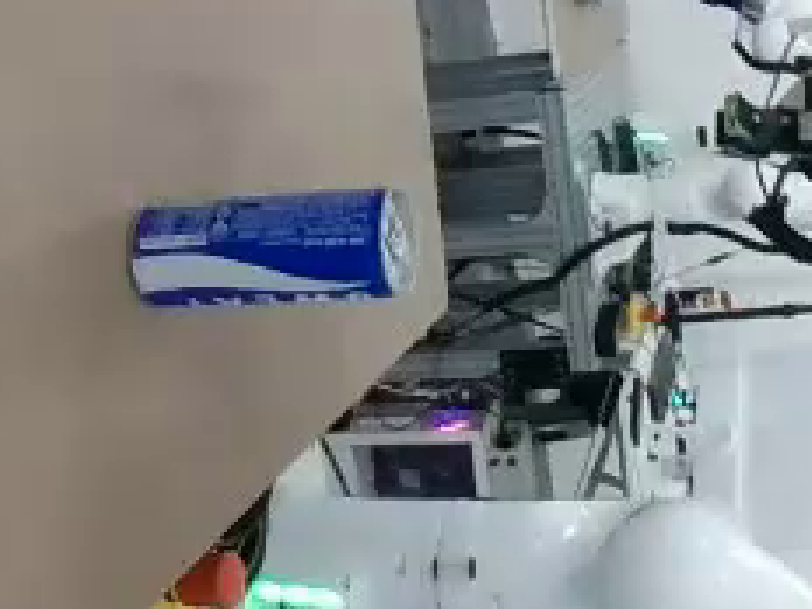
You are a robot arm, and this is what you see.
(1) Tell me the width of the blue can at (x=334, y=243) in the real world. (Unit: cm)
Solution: 4.9 centimetres or so.
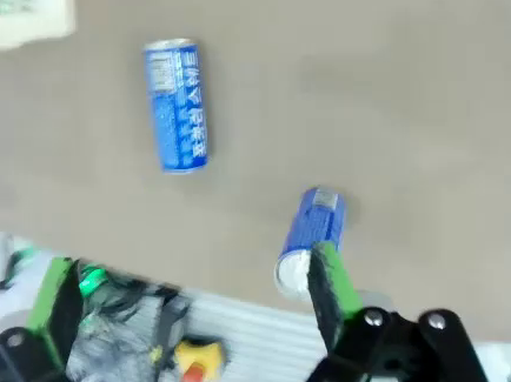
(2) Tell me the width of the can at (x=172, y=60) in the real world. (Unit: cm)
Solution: 5.3 centimetres or so.
